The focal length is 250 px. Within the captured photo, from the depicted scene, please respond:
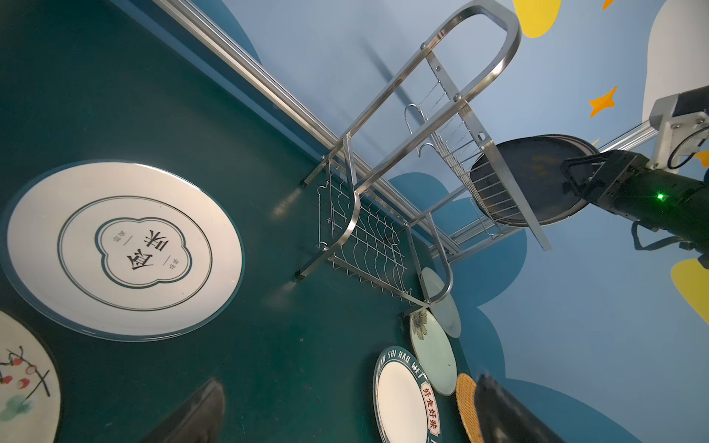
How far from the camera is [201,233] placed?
314mm

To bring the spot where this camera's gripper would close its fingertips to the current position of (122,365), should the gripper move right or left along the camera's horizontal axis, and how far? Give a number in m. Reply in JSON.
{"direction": "left", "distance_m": 0.203}

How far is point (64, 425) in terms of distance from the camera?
7.23 inches

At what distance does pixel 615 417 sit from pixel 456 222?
0.640m

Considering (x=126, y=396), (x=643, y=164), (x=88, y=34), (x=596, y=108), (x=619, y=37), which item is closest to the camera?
(x=126, y=396)

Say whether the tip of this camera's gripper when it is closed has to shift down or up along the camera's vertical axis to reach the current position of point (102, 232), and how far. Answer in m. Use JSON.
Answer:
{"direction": "up", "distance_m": 0.059}

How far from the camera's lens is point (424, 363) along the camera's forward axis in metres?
0.570

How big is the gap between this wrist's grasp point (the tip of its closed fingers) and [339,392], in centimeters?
32.1

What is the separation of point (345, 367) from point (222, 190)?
12.79 inches

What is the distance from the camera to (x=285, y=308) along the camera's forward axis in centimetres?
36.8

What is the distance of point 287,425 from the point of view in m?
0.298

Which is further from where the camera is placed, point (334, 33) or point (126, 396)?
point (334, 33)

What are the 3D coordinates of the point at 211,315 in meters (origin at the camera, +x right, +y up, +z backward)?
(-0.155, -0.078, -0.278)

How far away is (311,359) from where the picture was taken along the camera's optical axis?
14.29 inches

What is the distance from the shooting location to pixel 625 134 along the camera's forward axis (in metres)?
0.715

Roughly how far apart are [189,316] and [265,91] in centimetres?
40.5

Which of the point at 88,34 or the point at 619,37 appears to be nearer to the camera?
the point at 88,34

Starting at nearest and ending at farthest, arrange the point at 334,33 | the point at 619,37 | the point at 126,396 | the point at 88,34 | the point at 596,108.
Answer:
the point at 126,396 → the point at 88,34 → the point at 334,33 → the point at 619,37 → the point at 596,108

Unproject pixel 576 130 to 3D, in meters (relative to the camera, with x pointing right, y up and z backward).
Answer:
(0.644, 0.295, -0.702)

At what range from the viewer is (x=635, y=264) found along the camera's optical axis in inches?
24.58

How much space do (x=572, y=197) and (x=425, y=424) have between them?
1.473 ft

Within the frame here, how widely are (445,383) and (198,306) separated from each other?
1.828 feet

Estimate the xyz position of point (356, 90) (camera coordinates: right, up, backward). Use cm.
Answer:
(1.6, 31.2, -54.8)

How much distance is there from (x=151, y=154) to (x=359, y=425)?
0.460m

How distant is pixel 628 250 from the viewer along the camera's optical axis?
25.27 inches

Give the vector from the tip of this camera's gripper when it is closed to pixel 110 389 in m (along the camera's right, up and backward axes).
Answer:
(-0.203, -0.067, -0.114)

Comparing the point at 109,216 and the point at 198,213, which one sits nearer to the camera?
the point at 109,216
